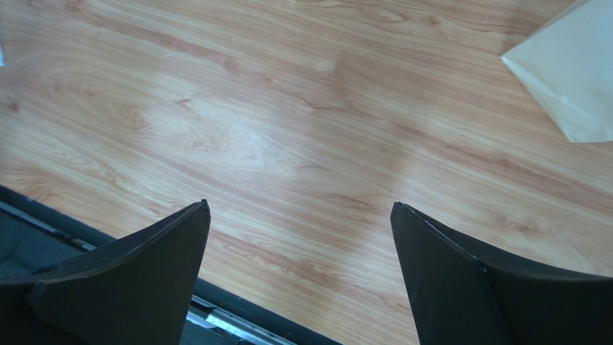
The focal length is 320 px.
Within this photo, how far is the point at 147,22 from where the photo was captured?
382mm

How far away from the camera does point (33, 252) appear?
44.5cm

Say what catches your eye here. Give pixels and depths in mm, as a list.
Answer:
- kraft paper bag [573,70]: 297 mm

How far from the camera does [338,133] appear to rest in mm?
351

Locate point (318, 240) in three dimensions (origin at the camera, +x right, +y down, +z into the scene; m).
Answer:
(0.014, 0.079, 0.366)

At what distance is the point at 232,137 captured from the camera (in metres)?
0.38

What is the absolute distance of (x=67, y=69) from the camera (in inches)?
16.15

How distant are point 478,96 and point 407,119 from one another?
0.235 ft

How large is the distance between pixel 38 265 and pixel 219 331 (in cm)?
28.7

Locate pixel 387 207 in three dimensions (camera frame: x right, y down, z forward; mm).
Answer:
(89, 38, 348)

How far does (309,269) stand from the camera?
371mm

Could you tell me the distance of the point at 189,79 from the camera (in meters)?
0.38

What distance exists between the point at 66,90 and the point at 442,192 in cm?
48.9

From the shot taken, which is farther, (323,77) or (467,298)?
(323,77)

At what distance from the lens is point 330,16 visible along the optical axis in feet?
1.12

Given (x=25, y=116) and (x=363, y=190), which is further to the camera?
(x=25, y=116)

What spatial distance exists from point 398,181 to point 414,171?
0.065 feet

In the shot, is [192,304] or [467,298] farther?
[192,304]
